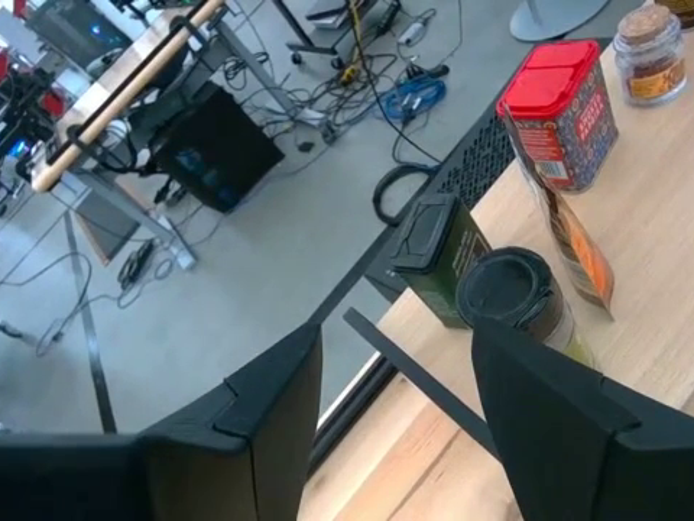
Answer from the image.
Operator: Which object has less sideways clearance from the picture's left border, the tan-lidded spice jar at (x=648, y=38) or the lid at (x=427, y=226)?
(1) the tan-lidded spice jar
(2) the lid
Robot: (2)
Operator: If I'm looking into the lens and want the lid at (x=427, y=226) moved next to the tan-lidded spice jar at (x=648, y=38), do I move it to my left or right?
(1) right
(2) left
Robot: (2)
